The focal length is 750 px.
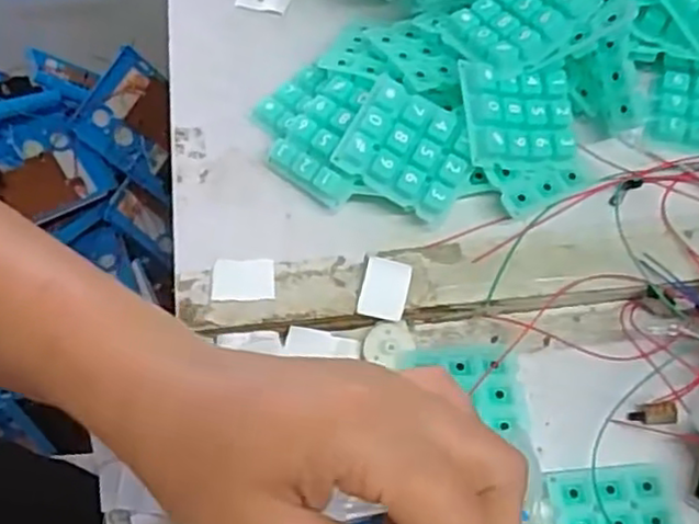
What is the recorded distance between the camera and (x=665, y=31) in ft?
1.265

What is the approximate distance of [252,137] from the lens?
1.249ft

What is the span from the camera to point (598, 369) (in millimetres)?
342

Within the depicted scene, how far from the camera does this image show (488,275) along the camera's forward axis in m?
0.347

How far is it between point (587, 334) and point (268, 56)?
0.708ft

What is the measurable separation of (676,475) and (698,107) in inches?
7.14

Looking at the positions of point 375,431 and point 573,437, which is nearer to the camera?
point 375,431

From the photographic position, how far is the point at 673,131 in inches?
14.97

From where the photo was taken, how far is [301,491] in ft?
0.703

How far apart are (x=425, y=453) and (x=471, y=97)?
0.187m

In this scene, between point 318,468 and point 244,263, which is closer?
point 318,468

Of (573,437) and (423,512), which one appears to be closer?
(423,512)

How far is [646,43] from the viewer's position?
1.263ft

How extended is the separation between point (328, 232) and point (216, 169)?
0.067 metres

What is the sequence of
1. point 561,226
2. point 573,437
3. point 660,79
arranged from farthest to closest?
point 660,79
point 561,226
point 573,437

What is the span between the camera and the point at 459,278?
0.346 meters

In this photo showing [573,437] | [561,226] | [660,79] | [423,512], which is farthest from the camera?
[660,79]

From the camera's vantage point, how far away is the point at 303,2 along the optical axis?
0.423 m

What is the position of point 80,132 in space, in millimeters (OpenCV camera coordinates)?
(-329, -159, 905)

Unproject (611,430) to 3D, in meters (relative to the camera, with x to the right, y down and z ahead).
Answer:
(0.112, 0.073, 0.327)

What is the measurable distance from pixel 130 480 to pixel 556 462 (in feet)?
0.593

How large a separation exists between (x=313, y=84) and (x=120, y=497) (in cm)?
21.9

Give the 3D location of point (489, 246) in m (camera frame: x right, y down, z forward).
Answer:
(0.065, -0.007, 0.355)
